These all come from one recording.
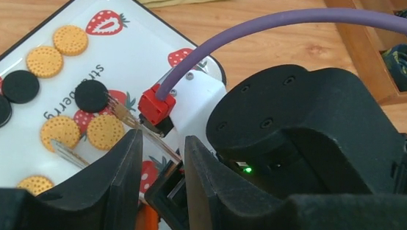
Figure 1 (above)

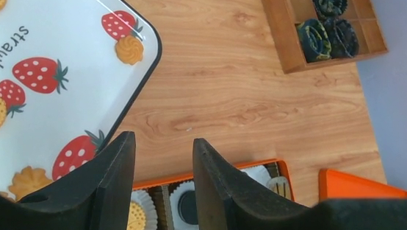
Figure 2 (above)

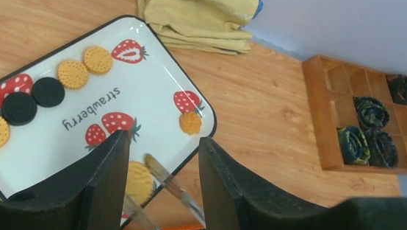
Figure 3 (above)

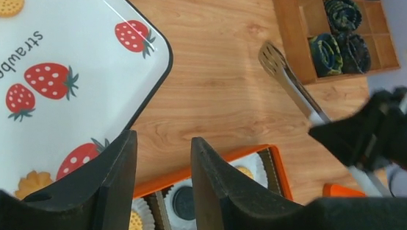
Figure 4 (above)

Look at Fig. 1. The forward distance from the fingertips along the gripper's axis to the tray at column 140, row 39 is 307 mm.
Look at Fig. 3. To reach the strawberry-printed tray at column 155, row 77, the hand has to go left.
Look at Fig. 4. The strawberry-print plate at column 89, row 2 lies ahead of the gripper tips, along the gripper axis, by 302 mm.
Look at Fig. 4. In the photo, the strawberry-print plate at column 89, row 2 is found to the left of the gripper.
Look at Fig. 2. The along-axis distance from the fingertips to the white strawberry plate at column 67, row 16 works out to 274 mm.
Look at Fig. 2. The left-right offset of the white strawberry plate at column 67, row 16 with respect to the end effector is 132 mm left.
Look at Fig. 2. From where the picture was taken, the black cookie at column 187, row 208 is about 433 mm away.
